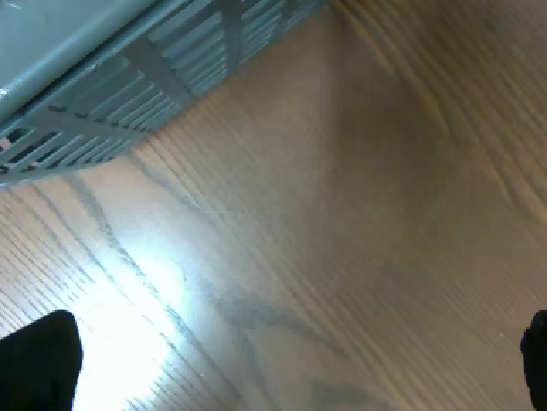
The grey basket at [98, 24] is on the left or the right of the end effector? Tell me briefly.
Answer:
The grey basket is positioned to the gripper's left.
How far forward along the approach axis does the grey basket sit relative to the gripper's fingertips, in centimetres? Use a full sentence.
Answer:
Moving straight along its axis, the tool tip reaches the level of the grey basket after 1.5 centimetres.
